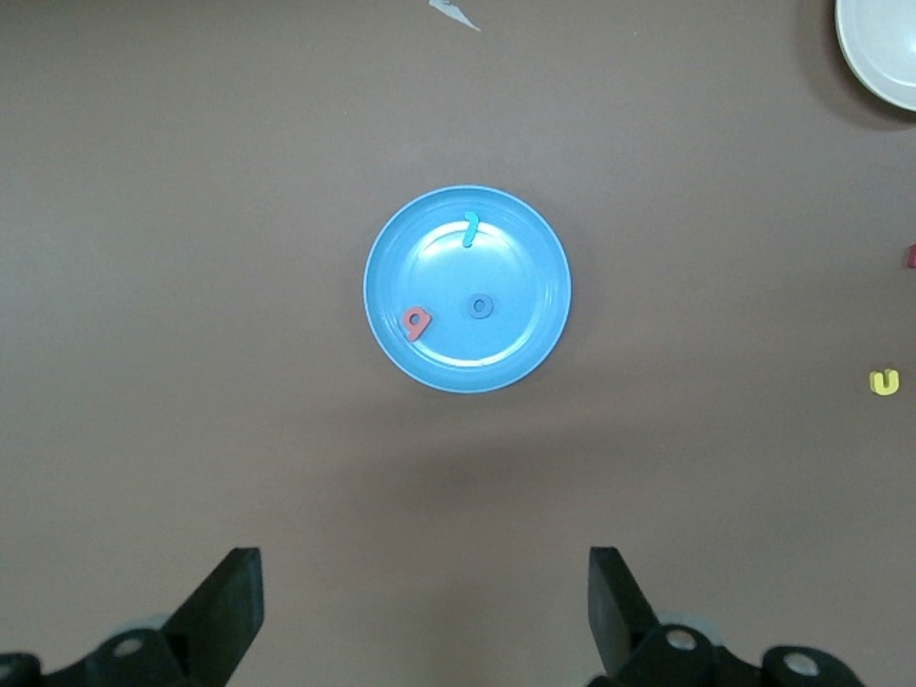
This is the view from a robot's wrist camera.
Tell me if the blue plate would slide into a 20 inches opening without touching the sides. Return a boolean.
true
